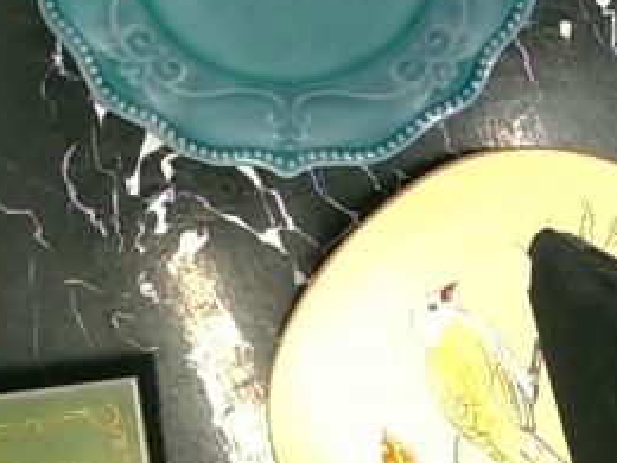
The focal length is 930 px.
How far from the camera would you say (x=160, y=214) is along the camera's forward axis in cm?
39.0

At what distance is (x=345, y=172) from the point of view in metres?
0.39

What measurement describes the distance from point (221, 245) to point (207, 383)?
0.190ft

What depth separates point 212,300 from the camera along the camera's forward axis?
39.3 centimetres

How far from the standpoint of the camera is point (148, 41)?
36.9 cm

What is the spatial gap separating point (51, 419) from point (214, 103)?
138 mm

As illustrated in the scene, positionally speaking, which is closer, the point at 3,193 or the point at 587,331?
the point at 587,331

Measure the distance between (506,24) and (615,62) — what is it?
0.189 ft

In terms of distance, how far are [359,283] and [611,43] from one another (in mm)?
146

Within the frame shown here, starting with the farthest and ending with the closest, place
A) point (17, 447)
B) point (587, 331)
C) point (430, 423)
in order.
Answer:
1. point (430, 423)
2. point (17, 447)
3. point (587, 331)

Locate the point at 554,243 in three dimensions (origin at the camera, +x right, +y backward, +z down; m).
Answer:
(0.037, -0.143, 0.002)

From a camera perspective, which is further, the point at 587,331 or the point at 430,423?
the point at 430,423

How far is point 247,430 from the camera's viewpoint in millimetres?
398

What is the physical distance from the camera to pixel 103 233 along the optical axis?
0.39 m

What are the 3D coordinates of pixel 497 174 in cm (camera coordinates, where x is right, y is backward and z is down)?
(7.4, -36.6, -2.3)

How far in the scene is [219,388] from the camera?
397 millimetres

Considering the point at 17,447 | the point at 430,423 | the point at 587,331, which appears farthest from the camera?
the point at 430,423

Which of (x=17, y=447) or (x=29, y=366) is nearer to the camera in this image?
(x=17, y=447)

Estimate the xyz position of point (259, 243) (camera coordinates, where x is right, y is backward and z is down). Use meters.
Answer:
(-0.021, -0.391, 0.004)

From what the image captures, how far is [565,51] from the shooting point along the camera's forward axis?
0.39m

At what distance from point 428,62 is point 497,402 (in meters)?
0.14

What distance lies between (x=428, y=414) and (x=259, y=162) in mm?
124

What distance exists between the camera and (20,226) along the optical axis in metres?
0.39
